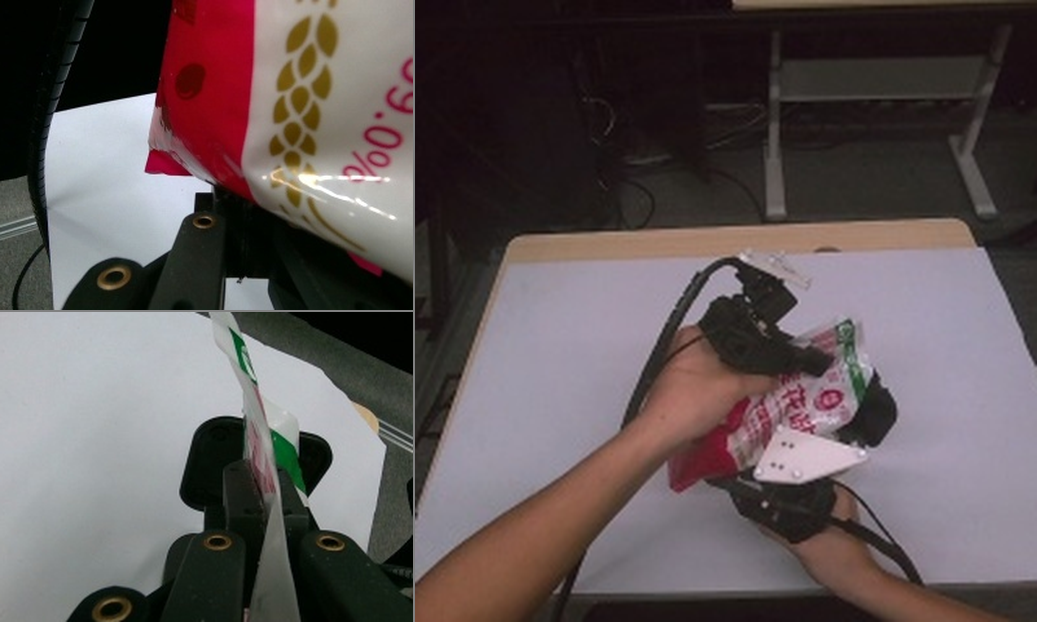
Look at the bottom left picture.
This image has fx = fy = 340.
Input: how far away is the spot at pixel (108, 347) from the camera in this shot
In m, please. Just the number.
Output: 0.380
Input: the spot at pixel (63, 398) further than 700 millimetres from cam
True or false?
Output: False
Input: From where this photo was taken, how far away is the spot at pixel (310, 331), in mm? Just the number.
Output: 1430
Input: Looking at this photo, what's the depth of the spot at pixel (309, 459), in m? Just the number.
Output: 0.173
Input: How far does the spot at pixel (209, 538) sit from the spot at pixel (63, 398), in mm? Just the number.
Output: 308
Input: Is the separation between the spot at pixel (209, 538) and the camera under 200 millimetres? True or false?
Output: True
